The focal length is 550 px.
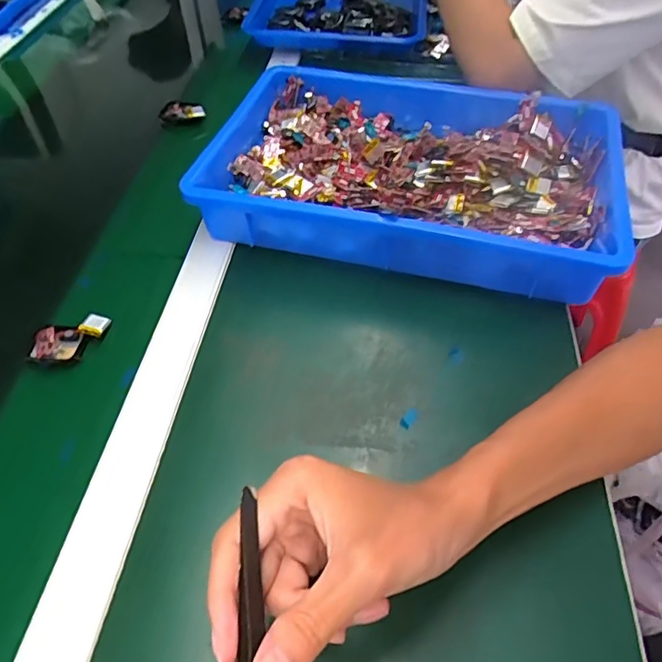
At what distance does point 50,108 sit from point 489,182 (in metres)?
2.105

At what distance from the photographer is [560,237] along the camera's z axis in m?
0.474

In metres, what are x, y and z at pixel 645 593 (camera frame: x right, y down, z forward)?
(0.409, 0.341, 0.711)

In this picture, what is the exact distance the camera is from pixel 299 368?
424 millimetres

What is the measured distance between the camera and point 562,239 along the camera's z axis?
0.474 m

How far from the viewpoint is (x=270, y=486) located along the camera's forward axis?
0.268 meters

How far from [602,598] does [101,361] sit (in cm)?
40.2

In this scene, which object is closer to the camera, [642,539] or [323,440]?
[323,440]

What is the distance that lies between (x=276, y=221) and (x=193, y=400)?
16.8cm

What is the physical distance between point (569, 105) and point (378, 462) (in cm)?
41.8

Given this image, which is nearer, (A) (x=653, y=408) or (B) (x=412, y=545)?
(B) (x=412, y=545)

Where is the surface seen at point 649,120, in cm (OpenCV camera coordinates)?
(41.8, -27.6, 72.0)

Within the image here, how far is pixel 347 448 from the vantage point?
1.243ft

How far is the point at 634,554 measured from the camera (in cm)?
71.3

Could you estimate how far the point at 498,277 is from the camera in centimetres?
45.5

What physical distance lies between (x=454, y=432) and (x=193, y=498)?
18.5 cm

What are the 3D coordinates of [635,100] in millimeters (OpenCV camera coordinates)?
(382, -289, 688)

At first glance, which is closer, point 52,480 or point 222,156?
point 52,480

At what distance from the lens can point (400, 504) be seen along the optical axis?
0.884 ft

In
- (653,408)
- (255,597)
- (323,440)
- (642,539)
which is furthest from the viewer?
(642,539)

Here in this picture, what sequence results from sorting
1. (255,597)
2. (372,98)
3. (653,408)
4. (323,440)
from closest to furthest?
1. (255,597)
2. (653,408)
3. (323,440)
4. (372,98)

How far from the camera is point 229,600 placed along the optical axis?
23.8 centimetres

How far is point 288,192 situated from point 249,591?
1.208 feet
